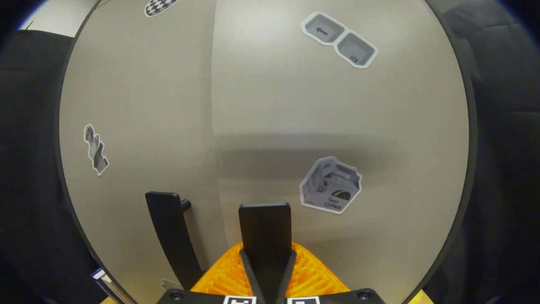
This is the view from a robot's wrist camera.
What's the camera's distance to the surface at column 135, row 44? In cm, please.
13.5 centimetres
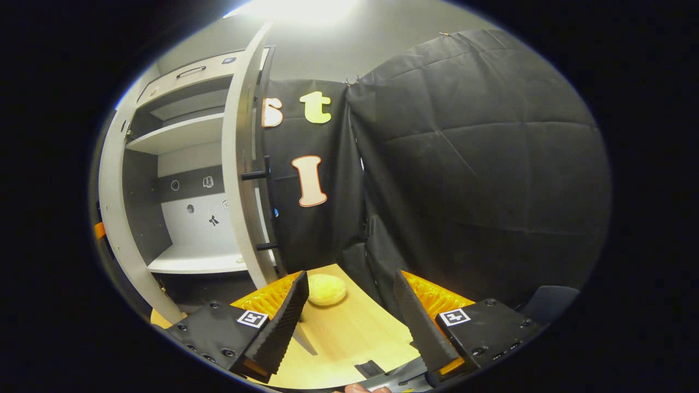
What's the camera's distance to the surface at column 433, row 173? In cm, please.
64.0 centimetres
